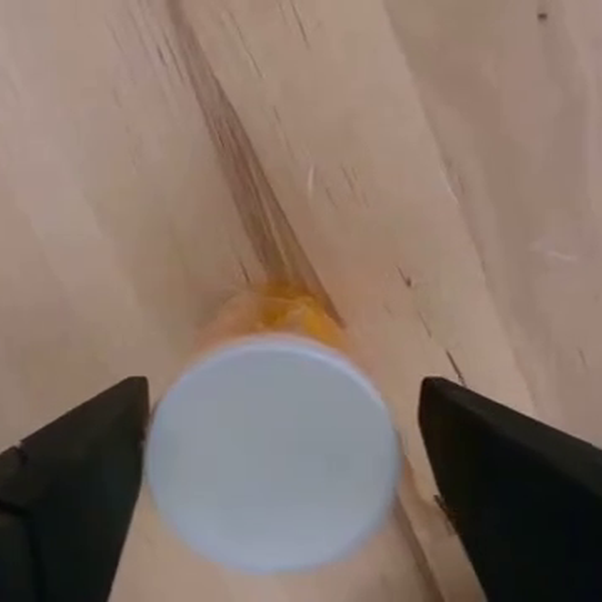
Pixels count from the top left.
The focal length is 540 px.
Planning a pinch grasp: is the white cap narrower than the 1 inch finger gap?
(a) Yes
(b) No
-> b
